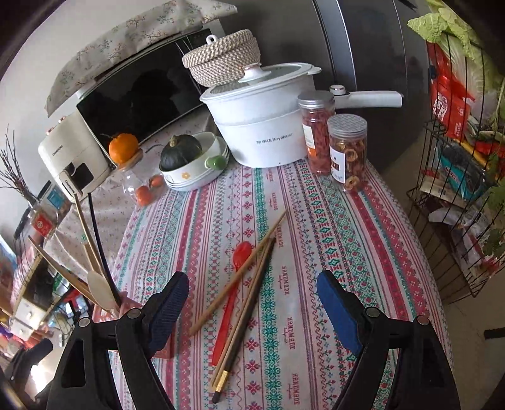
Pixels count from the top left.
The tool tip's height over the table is 11.9 cm.
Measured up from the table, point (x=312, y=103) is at 14.0 cm.
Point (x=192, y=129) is 5.5 cm above the table.
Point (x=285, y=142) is 6.2 cm above the table.
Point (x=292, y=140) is 6.2 cm above the table.
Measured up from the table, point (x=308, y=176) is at 0.0 cm.
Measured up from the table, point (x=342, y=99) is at 10.2 cm.
